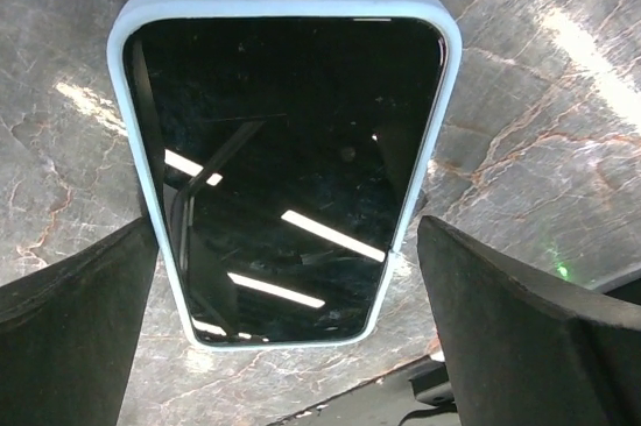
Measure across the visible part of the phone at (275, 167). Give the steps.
Actual size: about 7.5 cm
Edges: (136, 167), (425, 167)
Size in the image = 425 - 136 = 289 px
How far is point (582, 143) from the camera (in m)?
0.134
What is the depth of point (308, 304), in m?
0.168
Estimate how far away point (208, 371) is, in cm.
23.5
